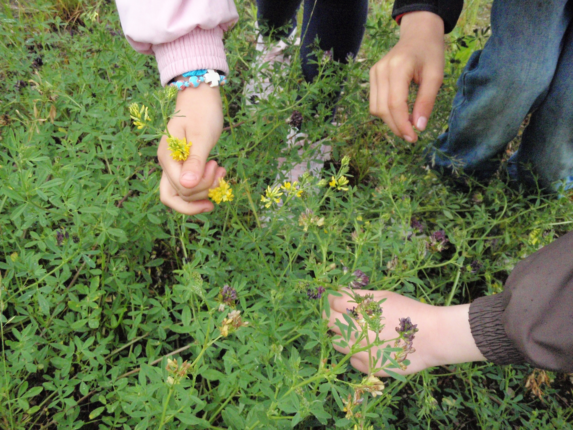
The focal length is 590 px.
[request] Compute the depth of the pink cuff at column 191, row 53 in camera coordinates.
(A) 24 in (B) 12 in (C) 6 in
[reply] (A) 24 in
[request] Is the brown knit sleeve at column 492, row 330 farther from the camera than the point at column 559, row 90?
(A) Yes (B) No
[reply] (B) No
[request] Give the depth of the beaded bracelet at column 200, row 78 relative to the camera.
(A) 24 in (B) 9 in (C) 5 in (D) 14 in
[reply] (A) 24 in
[request] What is the distance between the camera and the point at column 138, row 1?
(A) 22 in (B) 10 in (C) 49 in (D) 107 in
[reply] (A) 22 in
[request] What is the direct line distance between the beaded bracelet at column 200, row 78 and the pink cuff at column 191, row 53?
(A) 1 in (B) 2 in
[reply] (A) 1 in
[request] How far is the point at column 445, row 338 away from the brown knit sleeve at column 492, row 330?
(A) 2 in (B) 16 in (C) 4 in (D) 8 in
[reply] (A) 2 in
[request] What's the depth to the point at column 445, row 338?
(A) 24 in (B) 39 in (C) 15 in
[reply] (A) 24 in
